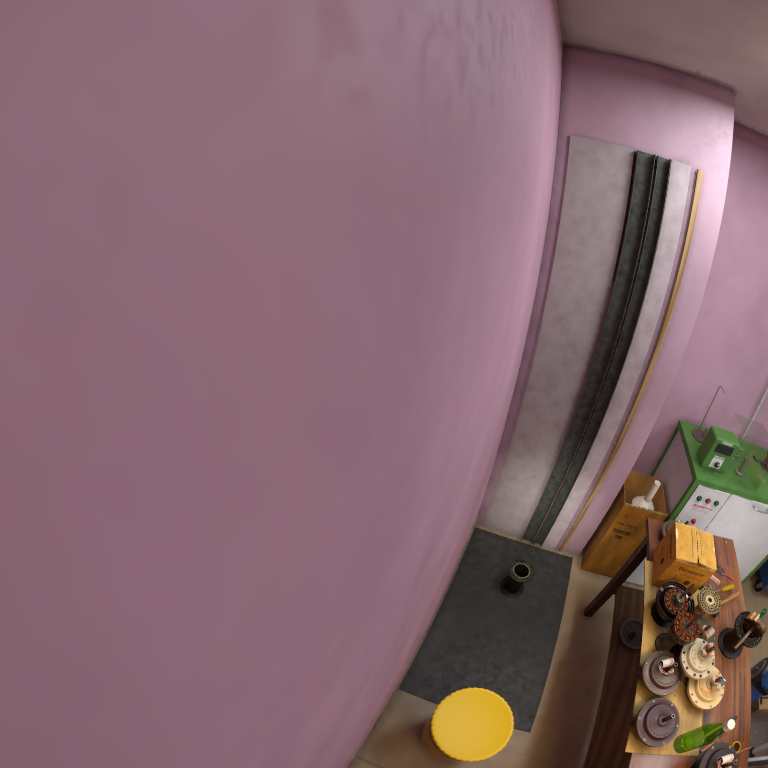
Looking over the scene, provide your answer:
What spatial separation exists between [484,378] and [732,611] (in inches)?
61.14

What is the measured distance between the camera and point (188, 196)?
0.068 meters

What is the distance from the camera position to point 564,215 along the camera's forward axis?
51.06 inches

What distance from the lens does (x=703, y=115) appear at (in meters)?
0.815

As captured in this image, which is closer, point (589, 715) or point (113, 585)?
point (113, 585)

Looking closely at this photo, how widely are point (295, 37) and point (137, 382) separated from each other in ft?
0.328

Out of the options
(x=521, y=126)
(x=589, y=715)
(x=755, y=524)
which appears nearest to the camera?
(x=521, y=126)

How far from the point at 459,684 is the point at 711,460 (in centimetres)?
163.4

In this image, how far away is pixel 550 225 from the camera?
53.15 inches

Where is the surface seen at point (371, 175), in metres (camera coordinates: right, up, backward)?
(-0.005, 0.080, -0.132)

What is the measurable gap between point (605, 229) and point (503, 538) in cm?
184.4

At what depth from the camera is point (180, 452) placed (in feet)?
0.286

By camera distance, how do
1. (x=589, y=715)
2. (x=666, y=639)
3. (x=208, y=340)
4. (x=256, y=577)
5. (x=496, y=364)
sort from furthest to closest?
(x=589, y=715) → (x=666, y=639) → (x=496, y=364) → (x=256, y=577) → (x=208, y=340)

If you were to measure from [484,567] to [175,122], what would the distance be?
233.5cm

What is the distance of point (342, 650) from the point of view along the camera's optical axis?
0.287 m

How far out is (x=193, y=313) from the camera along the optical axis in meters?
0.081

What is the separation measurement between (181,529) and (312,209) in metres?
0.103

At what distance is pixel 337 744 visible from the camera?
481mm

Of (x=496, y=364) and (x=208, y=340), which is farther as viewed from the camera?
(x=496, y=364)

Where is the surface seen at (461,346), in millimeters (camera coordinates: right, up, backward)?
(74, 36, -359)

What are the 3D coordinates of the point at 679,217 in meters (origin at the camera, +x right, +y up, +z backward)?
(1.137, 0.641, -1.056)

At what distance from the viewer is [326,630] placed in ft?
0.755

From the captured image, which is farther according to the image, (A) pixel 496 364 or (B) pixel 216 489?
(A) pixel 496 364
